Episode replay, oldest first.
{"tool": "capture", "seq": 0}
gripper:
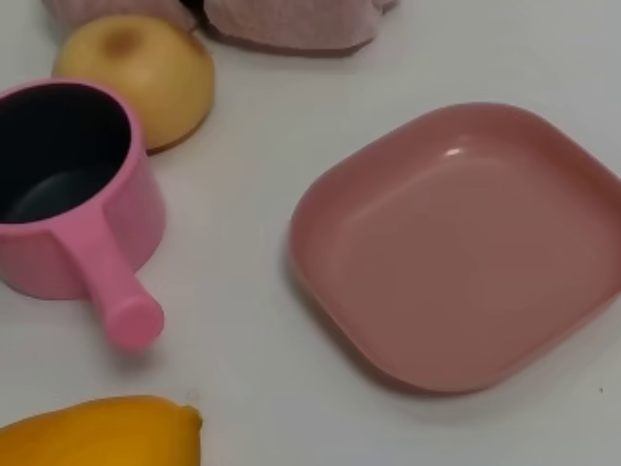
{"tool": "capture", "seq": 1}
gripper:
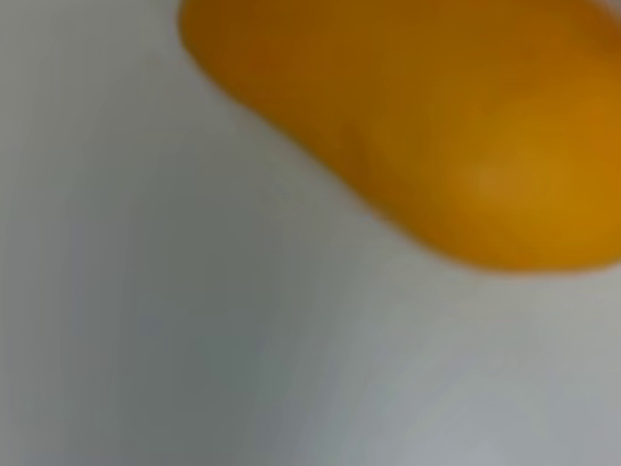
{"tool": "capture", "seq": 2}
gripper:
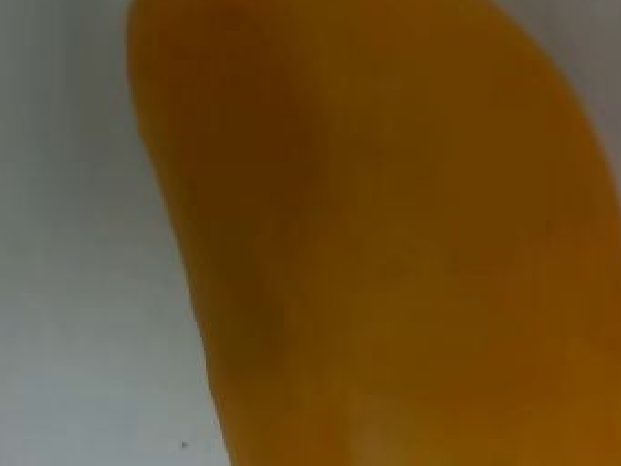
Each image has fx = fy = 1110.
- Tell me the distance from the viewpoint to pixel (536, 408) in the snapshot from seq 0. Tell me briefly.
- The depth is 434 mm.
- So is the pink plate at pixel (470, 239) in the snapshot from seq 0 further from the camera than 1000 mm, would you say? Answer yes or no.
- no
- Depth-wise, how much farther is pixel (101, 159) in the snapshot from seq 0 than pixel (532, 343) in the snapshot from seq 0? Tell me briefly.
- 83 mm behind.
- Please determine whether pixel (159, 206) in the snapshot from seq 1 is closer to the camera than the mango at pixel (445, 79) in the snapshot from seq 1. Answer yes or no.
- no
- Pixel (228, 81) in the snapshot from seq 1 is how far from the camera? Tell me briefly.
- Somewhere near 274 mm.
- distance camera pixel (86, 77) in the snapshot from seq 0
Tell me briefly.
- I'd estimate 531 mm.
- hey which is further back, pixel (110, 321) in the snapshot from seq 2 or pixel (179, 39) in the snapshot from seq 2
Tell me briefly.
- Pixel (110, 321) in the snapshot from seq 2 is more distant.
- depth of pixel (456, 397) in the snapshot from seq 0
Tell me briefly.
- Estimated at 444 mm.
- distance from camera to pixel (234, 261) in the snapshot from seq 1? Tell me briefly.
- It's 302 mm away.
